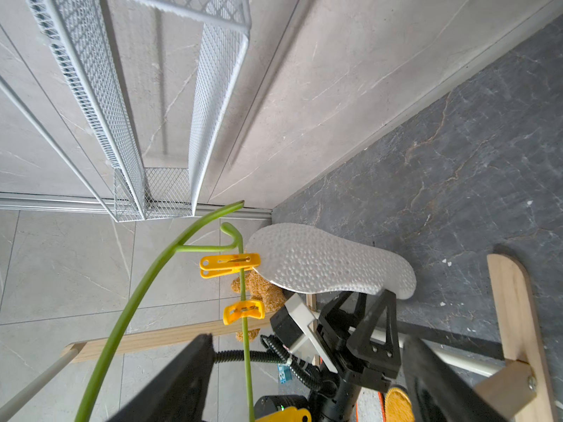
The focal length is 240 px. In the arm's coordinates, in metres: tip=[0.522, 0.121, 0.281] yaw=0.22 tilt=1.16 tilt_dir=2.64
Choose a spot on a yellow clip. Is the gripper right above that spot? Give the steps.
Yellow clip: pixel (223, 264)
Spot straight below the gripper: (552, 298)
Gap right in the picture ~ -0.100 m
Gap up in the picture ~ 0.029 m
Picture right, in the arm's axes = (cos(yaw), sin(yaw)) = (cos(0.22), sin(0.22)) = (0.976, 0.218)
Picture up, in the arm's axes = (-sin(yaw), cos(yaw)) = (-0.218, 0.976)
Move = gap right * picture right + gap up * picture up = -0.100 * (0.976, 0.218) + 0.029 * (-0.218, 0.976) = (-0.104, 0.007) m
Target = tip + move = (0.522, 0.121) + (-0.104, 0.007) = (0.418, 0.128) m
Length of the move = sqrt((-0.104)**2 + 0.007**2) = 0.104 m
Lined up (within 0.02 m)? 0.104 >= 0.02, so no
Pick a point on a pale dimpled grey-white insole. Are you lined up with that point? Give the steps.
Pale dimpled grey-white insole: pixel (312, 261)
Spot straight below the gripper: (552, 298)
Gap right in the picture ~ -0.112 m
Gap up in the picture ~ 0.031 m
Picture right, in the arm's axes = (cos(yaw), sin(yaw)) = (cos(0.22), sin(0.22)) = (0.976, 0.218)
Picture up, in the arm's axes = (-sin(yaw), cos(yaw)) = (-0.218, 0.976)
Move = gap right * picture right + gap up * picture up = -0.112 * (0.976, 0.218) + 0.031 * (-0.218, 0.976) = (-0.116, 0.006) m
Target = tip + move = (0.522, 0.121) + (-0.116, 0.006) = (0.406, 0.127) m
Length of the move = sqrt((-0.116)**2 + 0.006**2) = 0.116 m
Lined up (within 0.02 m)? 0.116 >= 0.02, so no
